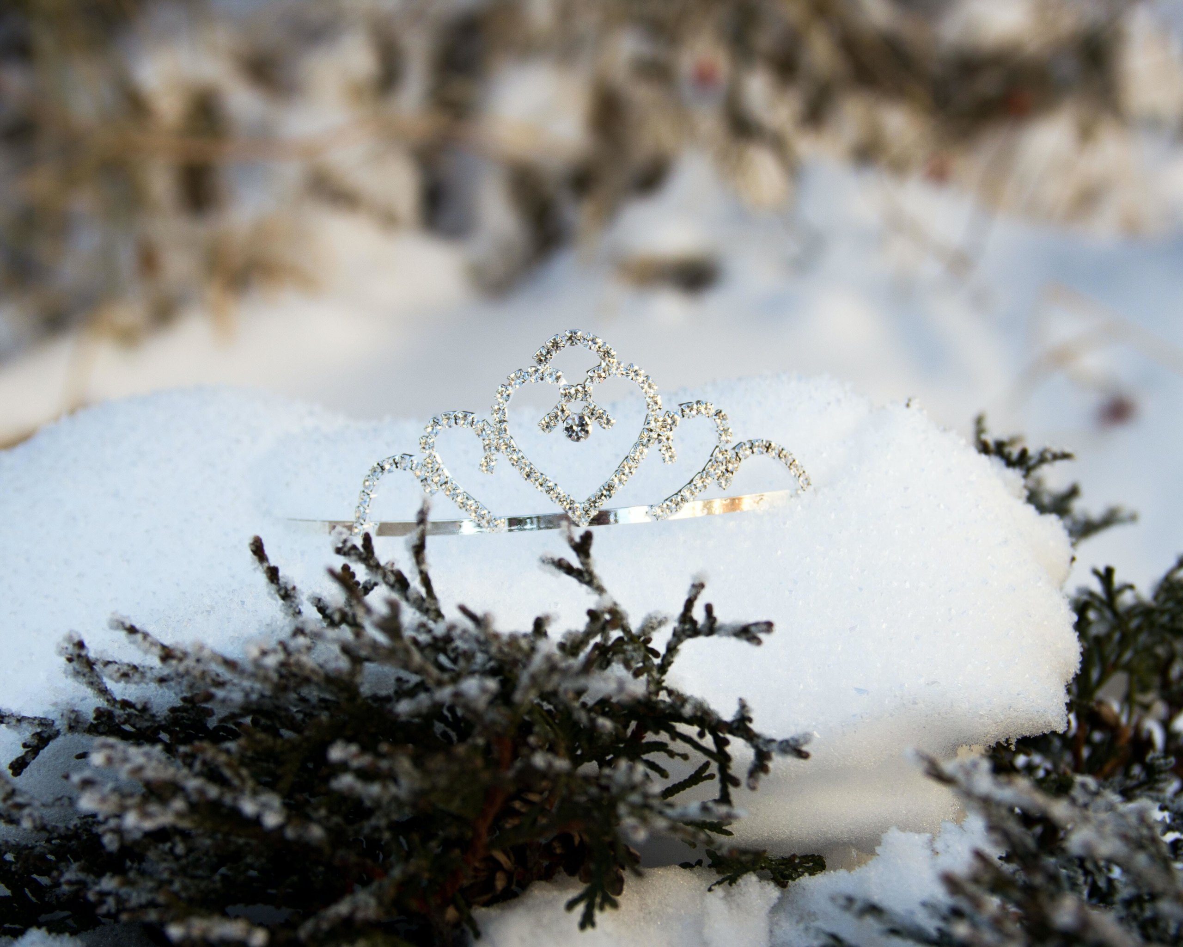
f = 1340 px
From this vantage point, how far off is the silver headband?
Roughly 327 millimetres
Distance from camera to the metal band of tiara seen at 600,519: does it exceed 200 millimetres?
Yes
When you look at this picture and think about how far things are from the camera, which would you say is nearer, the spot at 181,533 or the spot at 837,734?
The spot at 837,734
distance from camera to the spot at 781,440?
Roughly 322 millimetres
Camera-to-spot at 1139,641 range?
Roughly 323 millimetres
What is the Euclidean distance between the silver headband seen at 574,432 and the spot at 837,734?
Roughly 107 millimetres
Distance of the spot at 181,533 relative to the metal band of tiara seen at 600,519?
Roughly 95 millimetres
